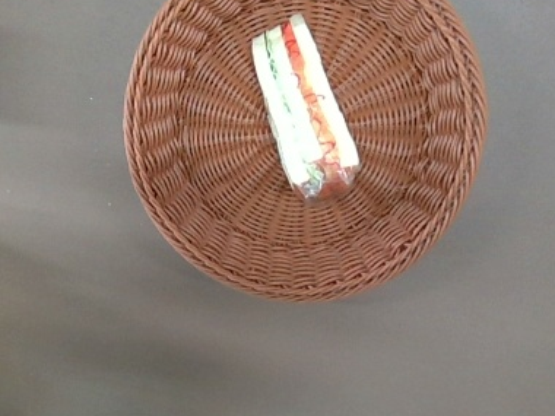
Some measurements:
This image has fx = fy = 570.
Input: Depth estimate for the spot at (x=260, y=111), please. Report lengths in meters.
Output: around 0.506 m
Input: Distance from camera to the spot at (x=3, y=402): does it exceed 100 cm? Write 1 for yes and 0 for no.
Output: 0
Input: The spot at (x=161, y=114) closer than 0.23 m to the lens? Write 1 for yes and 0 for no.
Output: 0
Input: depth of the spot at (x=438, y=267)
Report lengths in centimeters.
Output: around 54.7 cm
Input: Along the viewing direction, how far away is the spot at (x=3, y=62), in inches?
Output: around 20.8 in
